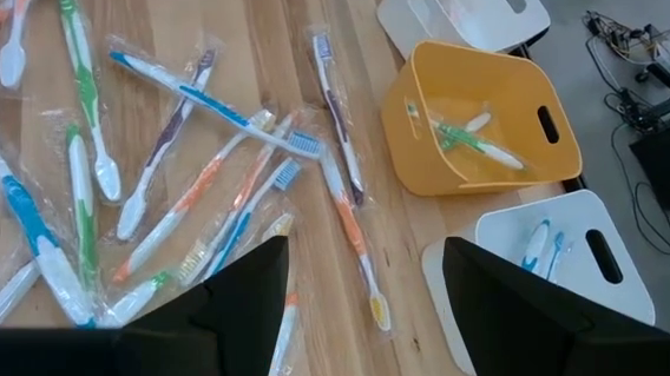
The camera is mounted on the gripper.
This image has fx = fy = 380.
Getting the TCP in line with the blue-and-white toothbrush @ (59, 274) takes 6.8 in to the left and 2.8 in down.
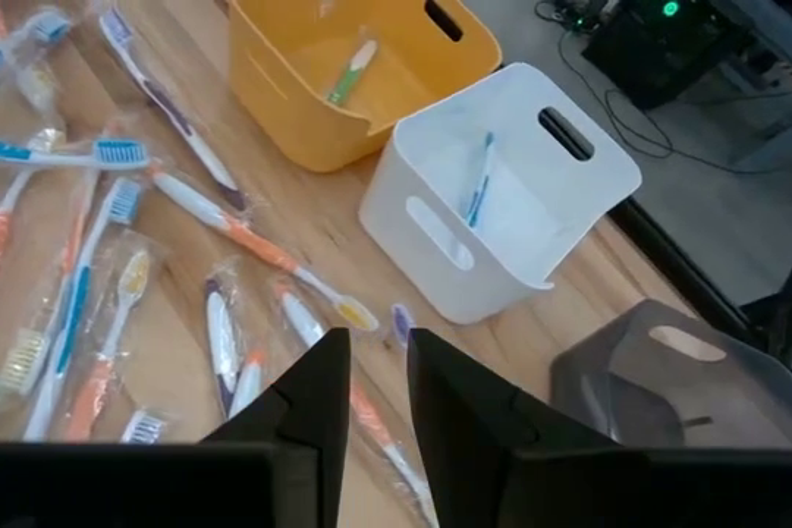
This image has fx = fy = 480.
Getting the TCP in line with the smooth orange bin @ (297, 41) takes 1.7 in to the left and 3.7 in up.
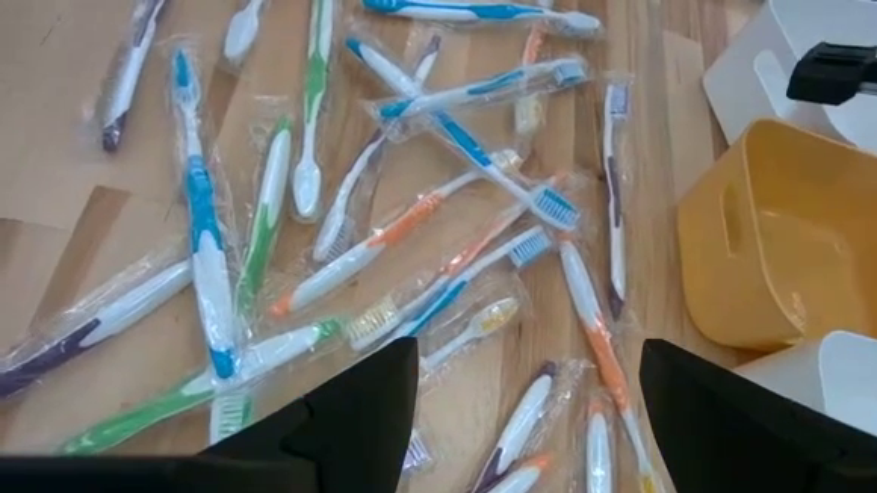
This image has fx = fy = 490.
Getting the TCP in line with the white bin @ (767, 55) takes 8.1 in to the right and 3.2 in up.
